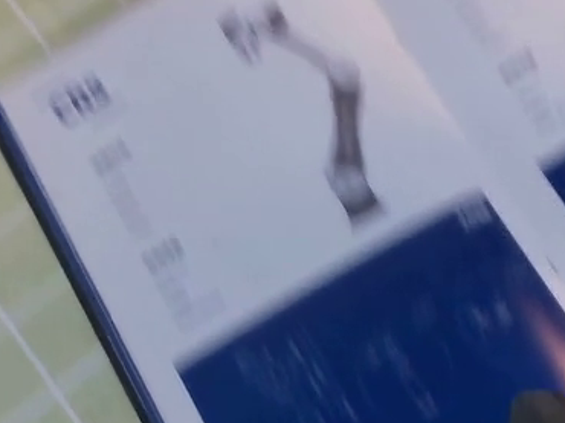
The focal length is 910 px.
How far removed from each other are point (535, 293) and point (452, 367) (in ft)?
0.18

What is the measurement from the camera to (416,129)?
484 millimetres

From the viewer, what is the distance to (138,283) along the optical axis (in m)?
0.45

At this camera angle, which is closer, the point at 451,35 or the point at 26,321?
the point at 26,321

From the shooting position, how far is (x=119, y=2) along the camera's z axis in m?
0.51

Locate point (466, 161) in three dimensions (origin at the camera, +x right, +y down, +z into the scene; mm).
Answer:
(94, -26, 478)

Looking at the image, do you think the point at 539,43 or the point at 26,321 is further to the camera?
the point at 539,43

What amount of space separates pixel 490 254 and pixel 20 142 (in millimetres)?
247

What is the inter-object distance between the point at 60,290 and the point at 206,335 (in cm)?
7.6

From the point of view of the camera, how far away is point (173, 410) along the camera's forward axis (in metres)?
0.42

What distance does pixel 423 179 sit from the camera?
1.555 feet

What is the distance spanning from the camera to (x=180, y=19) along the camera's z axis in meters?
0.50

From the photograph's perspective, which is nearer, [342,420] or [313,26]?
[342,420]

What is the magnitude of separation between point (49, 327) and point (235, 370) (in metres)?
0.09

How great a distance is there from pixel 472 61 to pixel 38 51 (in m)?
0.23

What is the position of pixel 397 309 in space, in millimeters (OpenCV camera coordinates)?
(55, 47, 445)

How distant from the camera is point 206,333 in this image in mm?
440

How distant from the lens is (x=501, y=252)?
457 mm

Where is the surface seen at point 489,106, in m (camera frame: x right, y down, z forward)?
(0.108, -0.055, 0.489)

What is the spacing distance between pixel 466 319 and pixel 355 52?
0.16 metres

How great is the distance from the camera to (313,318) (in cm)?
44.3
